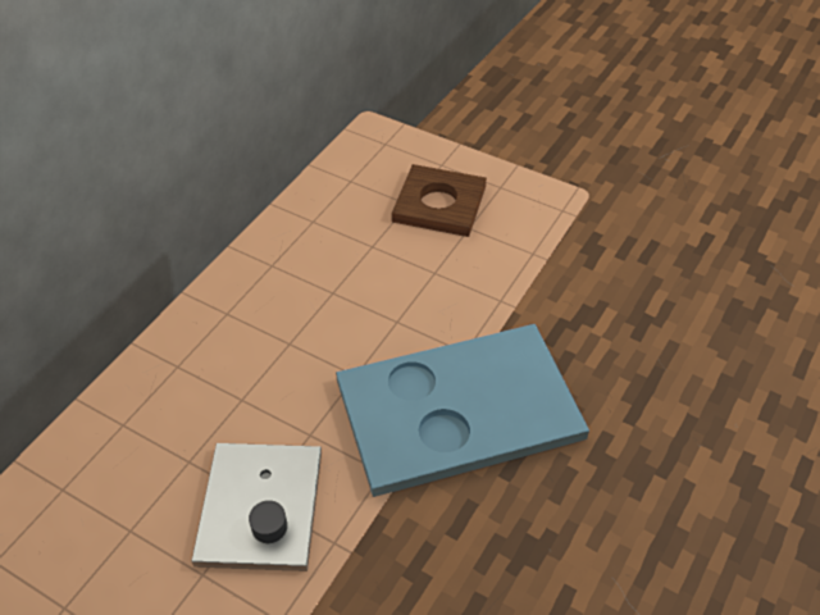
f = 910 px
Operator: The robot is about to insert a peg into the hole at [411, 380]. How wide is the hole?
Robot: 0.033 m.
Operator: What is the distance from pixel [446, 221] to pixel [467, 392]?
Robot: 0.168 m.
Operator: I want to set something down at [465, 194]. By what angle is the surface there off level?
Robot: 0 degrees.
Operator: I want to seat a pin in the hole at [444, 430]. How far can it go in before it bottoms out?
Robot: 0.007 m.
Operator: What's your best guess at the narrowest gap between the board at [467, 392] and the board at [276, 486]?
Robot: 0.023 m.
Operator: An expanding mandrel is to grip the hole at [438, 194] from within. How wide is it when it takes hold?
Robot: 0.031 m.
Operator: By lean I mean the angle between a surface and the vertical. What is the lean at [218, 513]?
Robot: 90 degrees.
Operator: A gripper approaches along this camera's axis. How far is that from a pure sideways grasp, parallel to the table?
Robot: 49 degrees.
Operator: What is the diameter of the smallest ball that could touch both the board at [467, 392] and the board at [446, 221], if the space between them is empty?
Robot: 0.107 m.
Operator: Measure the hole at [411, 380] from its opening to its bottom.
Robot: 0.005 m.
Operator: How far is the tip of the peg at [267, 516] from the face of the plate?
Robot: 0.013 m.
